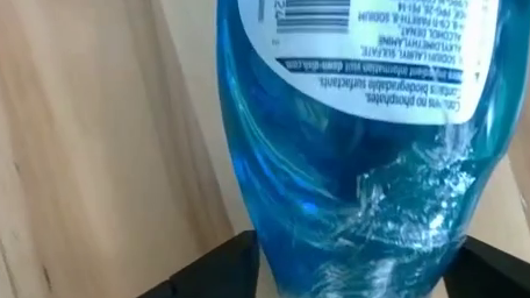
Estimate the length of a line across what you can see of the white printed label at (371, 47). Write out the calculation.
Real span: about 4.6 cm
Edge pixels: (253, 47), (493, 47)
Span in pixels = 493 - 253 = 240 px
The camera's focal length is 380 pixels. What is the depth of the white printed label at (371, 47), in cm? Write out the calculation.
Distance from the camera = focal length * real span / span in pixels = 380 * 4.6 / 240 = 7.3 cm
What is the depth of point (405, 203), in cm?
7.5
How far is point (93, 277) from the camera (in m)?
0.12
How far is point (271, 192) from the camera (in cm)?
7.9
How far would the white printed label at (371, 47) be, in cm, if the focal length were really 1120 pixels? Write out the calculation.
Distance from the camera = focal length * real span / span in pixels = 1120 * 4.6 / 240 = 21.5 cm
